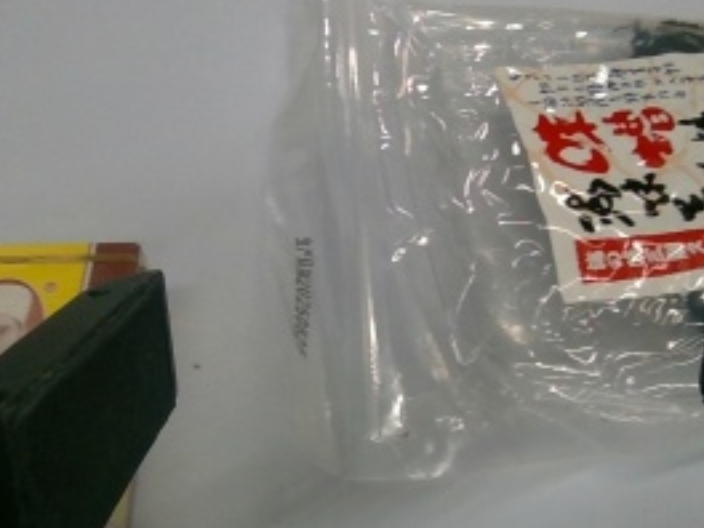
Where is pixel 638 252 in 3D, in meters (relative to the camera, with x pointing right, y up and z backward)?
(0.085, 0.004, -0.168)

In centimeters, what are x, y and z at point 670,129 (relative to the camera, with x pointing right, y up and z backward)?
(11.1, 4.7, -19.5)

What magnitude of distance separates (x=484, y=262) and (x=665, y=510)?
0.276ft

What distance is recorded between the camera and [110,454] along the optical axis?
0.247 feet

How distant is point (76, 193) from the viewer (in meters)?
0.186

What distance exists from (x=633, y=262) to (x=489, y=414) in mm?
62

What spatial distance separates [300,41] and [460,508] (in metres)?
0.185

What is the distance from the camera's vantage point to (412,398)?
0.157 m

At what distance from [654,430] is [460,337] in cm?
5.9

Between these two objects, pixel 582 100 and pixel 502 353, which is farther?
pixel 582 100

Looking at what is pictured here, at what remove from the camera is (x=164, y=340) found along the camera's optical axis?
9.1 cm

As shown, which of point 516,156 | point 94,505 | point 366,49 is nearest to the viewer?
point 94,505

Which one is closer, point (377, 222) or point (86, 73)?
point (377, 222)

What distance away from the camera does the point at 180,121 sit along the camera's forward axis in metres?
0.208

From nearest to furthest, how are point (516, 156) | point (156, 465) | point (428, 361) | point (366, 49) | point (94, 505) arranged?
point (94, 505) < point (156, 465) < point (428, 361) < point (516, 156) < point (366, 49)

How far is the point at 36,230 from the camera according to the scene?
178 millimetres

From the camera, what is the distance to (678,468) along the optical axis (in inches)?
5.99

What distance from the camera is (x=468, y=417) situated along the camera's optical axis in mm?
156

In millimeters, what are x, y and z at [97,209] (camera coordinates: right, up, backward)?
(-79, 17, -184)

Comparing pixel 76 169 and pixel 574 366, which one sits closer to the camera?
pixel 574 366

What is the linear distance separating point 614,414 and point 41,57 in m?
0.232

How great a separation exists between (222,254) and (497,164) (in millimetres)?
102

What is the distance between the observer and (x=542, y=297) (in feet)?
0.585
